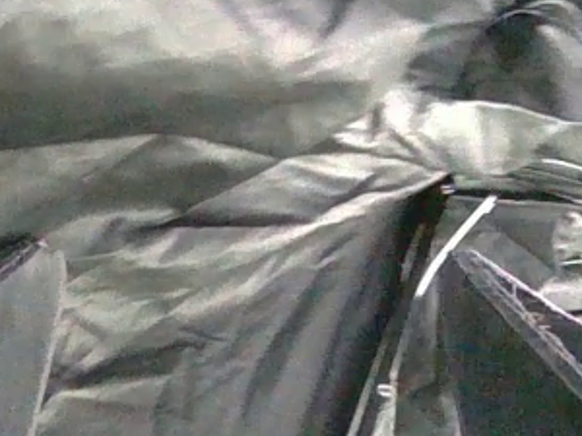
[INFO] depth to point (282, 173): 192 mm
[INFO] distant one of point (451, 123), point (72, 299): Point (451, 123)
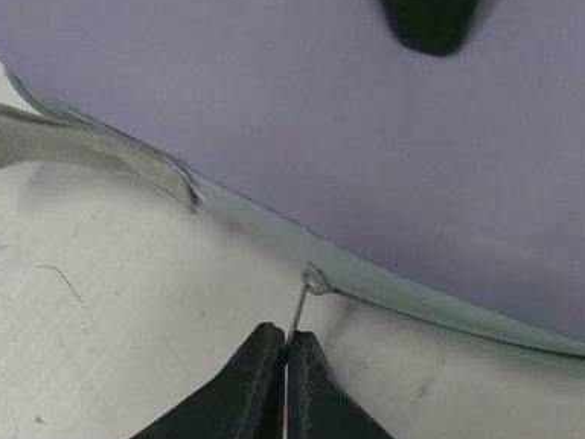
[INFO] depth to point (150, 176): 163 mm
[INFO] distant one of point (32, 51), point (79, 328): Point (79, 328)
